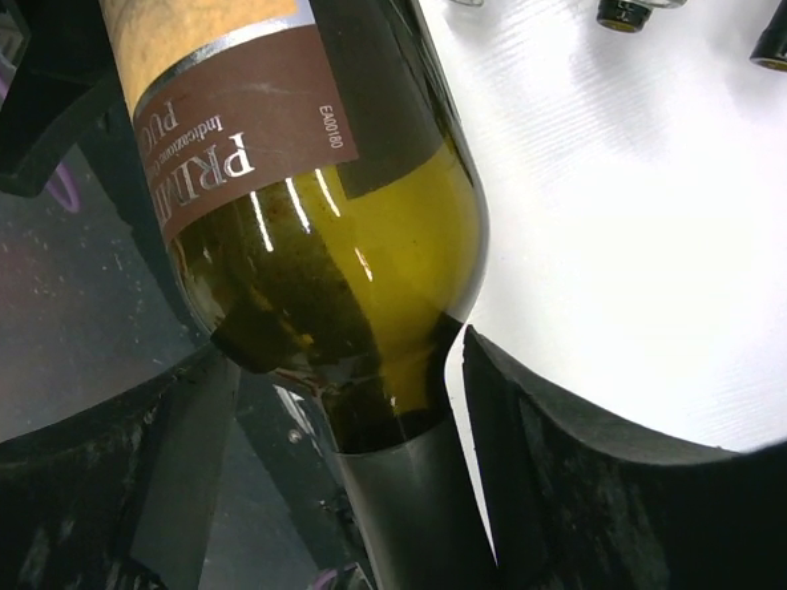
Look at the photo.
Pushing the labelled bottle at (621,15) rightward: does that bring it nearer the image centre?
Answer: No.
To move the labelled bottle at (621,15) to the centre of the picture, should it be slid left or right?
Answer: Left.
